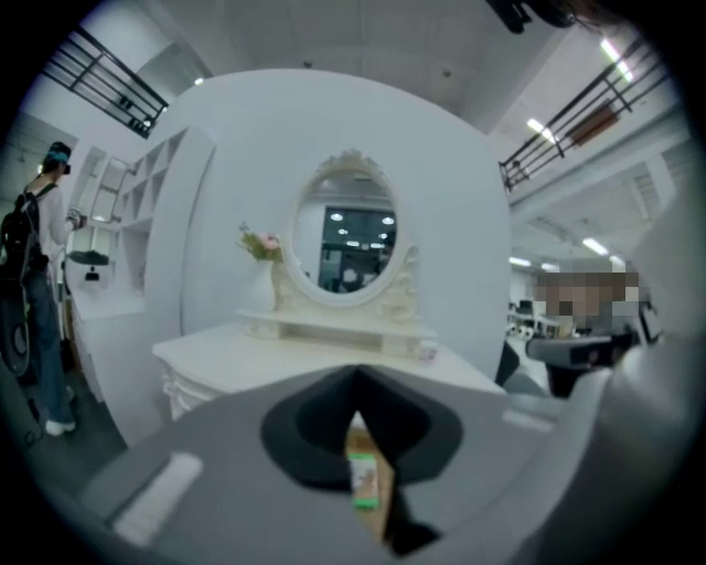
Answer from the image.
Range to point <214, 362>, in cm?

33.4 centimetres

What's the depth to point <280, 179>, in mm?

731 millimetres

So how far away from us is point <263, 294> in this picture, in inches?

23.0 inches

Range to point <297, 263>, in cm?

68.1 centimetres

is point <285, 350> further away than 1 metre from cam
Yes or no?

no

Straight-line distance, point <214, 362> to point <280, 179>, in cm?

83.8 centimetres

